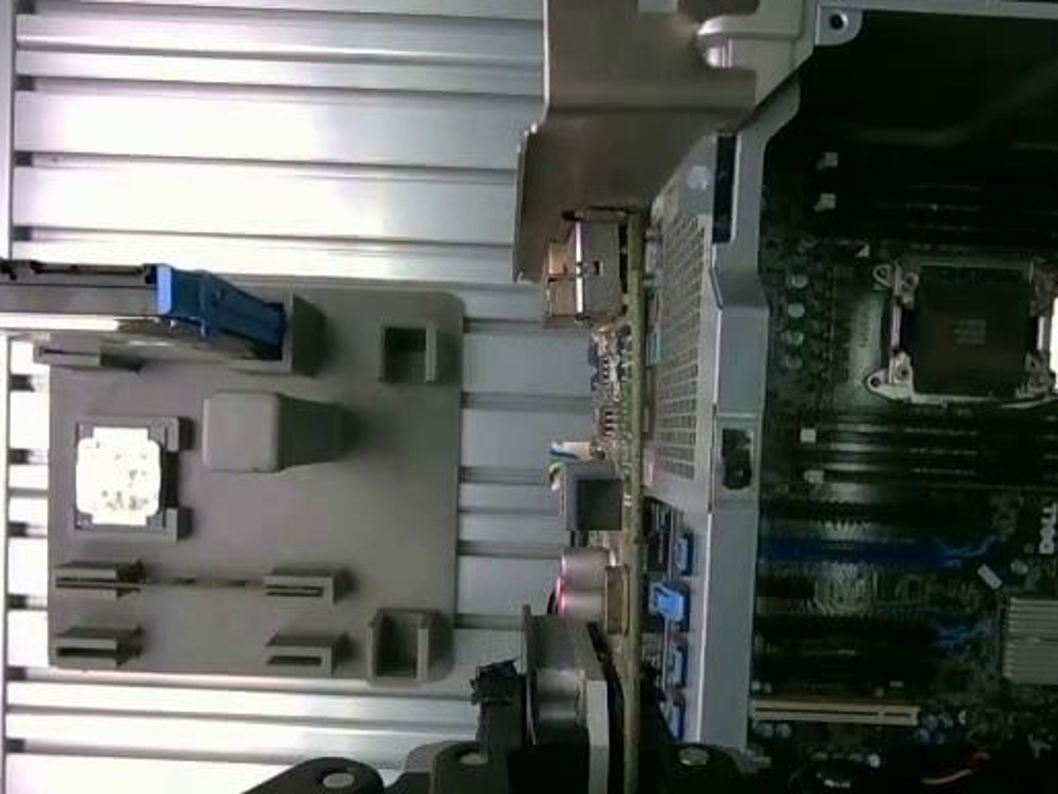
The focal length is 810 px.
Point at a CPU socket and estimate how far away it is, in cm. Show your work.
Position in the image: (966, 319)
Opposite edges: (887, 327), (1049, 337)
Apparent span = sqrt((1049 - 887)^2 + (337 - 327)^2) = 162 px
Real span ≈ 8.3 cm
Distance from the camera = focal length * real span / apparent span = 810 * 8.3 / 162 = 41.5 cm
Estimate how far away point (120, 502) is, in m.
0.416
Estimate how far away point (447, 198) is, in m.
0.430
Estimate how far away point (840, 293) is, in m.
0.409
